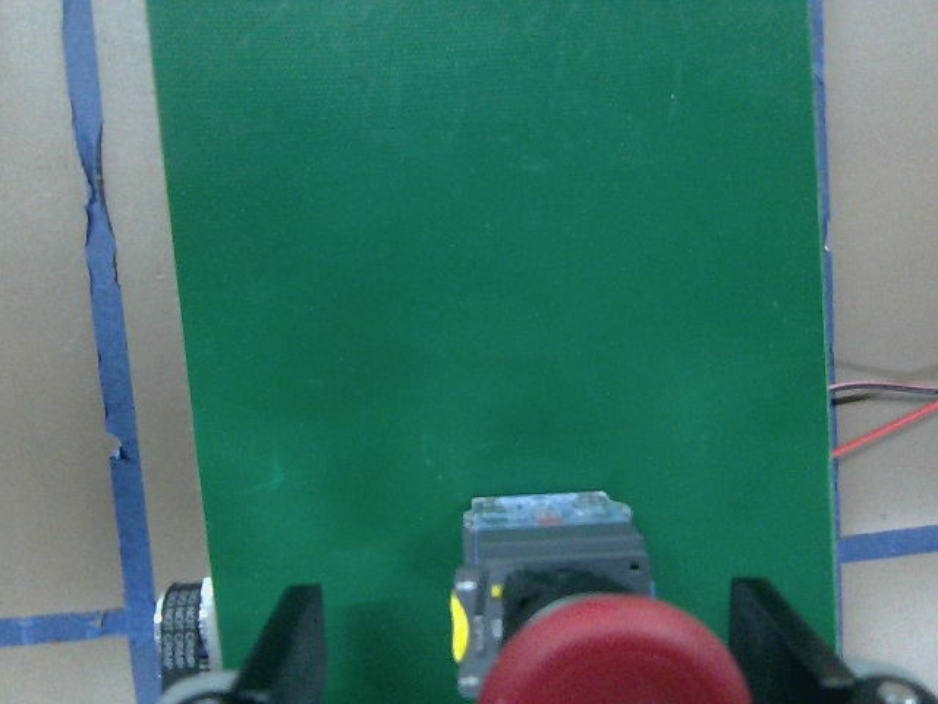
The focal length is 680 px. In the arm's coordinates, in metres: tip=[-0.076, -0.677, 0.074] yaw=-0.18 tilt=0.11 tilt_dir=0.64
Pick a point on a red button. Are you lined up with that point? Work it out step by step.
Red button: pixel (614, 665)
Where the gripper would land: (522, 597)
Gap right in the image ≈ 0.008 m
Gap up in the image ≈ 0.008 m, ignoring height (the point only appears below the landing spot because of the viewpoint)
Image right, in the arm's axes = (cos(yaw), sin(yaw)) = (cos(-0.18), sin(-0.18)) = (0.984, -0.179)
Image up, in the arm's axes = (-sin(yaw), cos(yaw)) = (0.179, 0.984)
Move = gap right × image right + gap up × image up = 0.008 × (0.984, -0.179) + 0.008 × (0.179, 0.984) = (0.009, 0.006) m
New position = tip + move = (-0.076, -0.677) + (0.009, 0.006) = (-0.067, -0.671) m
Distance to move = √(0.009² + 0.006²) = 0.011 m
Lined up (within 0.02 m)? 0.011 < 0.02, so yes
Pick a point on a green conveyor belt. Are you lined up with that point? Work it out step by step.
Green conveyor belt: pixel (484, 294)
Where the gripper would land: (522, 597)
Gap right in the image ≈ -0.007 m
Gap up in the image ≈ 0.071 m
Image right, in the arm's axes = (cos(yaw), sin(yaw)) = (cos(-0.18), sin(-0.18)) = (0.984, -0.179)
Image up, in the arm's axes = (-sin(yaw), cos(yaw)) = (0.179, 0.984)
Move = gap right × image right + gap up × image up = -0.007 × (0.984, -0.179) + 0.071 × (0.179, 0.984) = (0.006, 0.071) m
New position = tip + move = (-0.076, -0.677) + (0.006, 0.071) = (-0.070, -0.606) m
Distance to move = √(0.006² + 0.071²) = 0.071 m
Lined up (within 0.02 m)? 0.071 ≥ 0.02, so no
